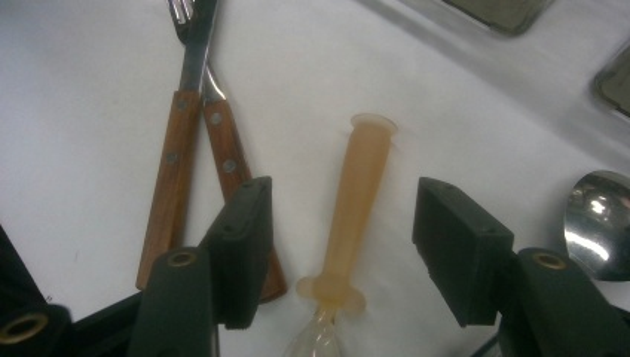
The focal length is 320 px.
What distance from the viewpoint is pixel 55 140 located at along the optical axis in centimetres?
18.2

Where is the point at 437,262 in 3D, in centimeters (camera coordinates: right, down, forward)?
(3.1, 2.1, 8.1)

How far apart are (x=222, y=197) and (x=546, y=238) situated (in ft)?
0.464

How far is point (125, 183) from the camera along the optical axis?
167 mm

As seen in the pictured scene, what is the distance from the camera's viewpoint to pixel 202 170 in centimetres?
16.1

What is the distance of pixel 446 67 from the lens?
0.515ft

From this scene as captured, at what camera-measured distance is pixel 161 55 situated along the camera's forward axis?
187mm

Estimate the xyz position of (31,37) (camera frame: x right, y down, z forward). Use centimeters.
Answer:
(-18.3, -9.1, 20.8)

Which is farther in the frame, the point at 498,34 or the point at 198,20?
the point at 198,20

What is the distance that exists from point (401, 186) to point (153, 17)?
0.589 ft

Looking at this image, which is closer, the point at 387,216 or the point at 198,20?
the point at 387,216

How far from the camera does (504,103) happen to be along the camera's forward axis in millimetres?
148

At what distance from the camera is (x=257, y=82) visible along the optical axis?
0.562ft

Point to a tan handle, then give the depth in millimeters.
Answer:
(364, 179), 142 millimeters

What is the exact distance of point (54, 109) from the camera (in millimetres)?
189

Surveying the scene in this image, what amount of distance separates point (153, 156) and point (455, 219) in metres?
0.151

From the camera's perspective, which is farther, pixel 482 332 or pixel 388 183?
pixel 388 183

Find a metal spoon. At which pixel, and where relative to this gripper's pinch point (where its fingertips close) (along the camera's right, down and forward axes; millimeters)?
[593, 216], offset (97, 8, 9)

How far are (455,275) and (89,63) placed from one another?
0.745 ft
